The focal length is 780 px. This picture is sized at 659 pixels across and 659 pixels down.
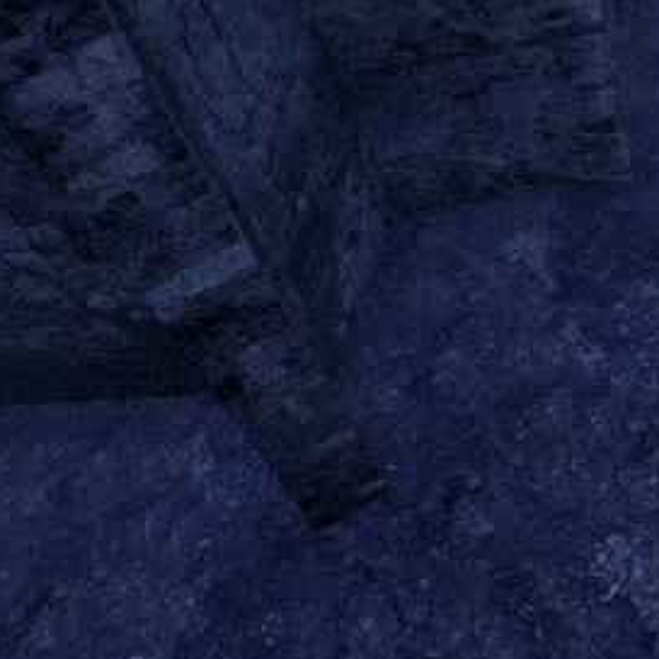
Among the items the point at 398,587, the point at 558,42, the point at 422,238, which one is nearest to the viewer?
the point at 398,587

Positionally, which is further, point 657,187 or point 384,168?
point 384,168

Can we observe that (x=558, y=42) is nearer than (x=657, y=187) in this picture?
Yes

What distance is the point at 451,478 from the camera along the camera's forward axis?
18.5 feet

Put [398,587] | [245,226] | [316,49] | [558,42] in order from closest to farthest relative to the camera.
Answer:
1. [398,587]
2. [245,226]
3. [558,42]
4. [316,49]

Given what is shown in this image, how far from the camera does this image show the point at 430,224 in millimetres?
7972

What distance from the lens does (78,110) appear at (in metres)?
3.80

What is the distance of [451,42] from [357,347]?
113 inches

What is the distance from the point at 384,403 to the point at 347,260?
1.50 metres

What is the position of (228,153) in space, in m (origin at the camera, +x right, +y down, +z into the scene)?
(-0.70, -1.30, 5.67)

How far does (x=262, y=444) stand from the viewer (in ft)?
16.9

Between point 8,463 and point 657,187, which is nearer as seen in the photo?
point 657,187

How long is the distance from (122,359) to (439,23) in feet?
13.7

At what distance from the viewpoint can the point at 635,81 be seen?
8397 millimetres

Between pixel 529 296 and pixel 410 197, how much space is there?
2078 millimetres

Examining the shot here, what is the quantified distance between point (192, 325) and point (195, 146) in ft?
4.92

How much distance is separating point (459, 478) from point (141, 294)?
2.99 meters

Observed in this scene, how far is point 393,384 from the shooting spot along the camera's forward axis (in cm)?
654

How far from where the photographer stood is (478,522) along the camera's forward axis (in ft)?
17.4

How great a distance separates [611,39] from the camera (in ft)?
21.6

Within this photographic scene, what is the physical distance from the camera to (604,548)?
4.78 metres

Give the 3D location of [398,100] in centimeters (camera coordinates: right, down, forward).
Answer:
(69, -223, 730)

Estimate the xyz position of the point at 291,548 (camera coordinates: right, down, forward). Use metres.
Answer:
(-0.23, 1.55, 5.79)
